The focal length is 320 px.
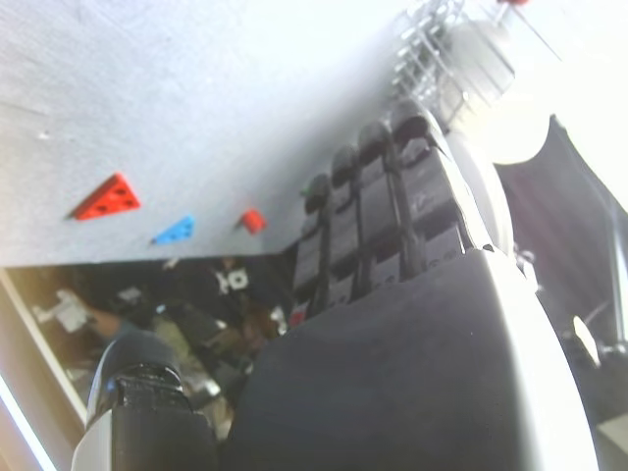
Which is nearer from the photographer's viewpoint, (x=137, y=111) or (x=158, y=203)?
(x=137, y=111)

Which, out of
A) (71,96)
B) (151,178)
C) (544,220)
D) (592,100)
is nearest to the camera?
(71,96)

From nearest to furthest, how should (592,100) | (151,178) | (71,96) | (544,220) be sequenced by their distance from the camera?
(71,96) < (151,178) < (592,100) < (544,220)

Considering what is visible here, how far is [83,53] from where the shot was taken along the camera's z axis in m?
0.16

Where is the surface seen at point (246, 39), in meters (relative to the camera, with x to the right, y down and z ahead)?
(-0.061, -0.144, 0.219)

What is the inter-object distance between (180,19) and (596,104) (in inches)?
20.36

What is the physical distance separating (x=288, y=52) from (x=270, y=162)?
0.534ft

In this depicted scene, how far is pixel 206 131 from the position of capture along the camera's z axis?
0.28 m

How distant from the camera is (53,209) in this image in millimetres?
239

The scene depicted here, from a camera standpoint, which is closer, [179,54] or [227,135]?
[179,54]

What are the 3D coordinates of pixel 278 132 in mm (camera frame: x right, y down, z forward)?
(-63, -130, 356)

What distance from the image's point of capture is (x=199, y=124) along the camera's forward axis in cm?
26.4

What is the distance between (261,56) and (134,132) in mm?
107

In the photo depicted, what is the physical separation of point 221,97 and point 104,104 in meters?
0.09

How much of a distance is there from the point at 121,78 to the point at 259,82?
4.31 inches

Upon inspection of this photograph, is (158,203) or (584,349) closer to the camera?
(158,203)

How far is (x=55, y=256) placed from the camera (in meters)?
0.29

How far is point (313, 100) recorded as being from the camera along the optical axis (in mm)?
344

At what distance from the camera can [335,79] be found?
0.34 meters

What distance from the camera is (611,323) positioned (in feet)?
1.76

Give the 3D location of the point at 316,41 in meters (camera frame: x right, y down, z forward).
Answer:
(-0.016, -0.173, 0.267)

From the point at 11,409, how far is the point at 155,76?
433 millimetres

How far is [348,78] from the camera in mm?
349
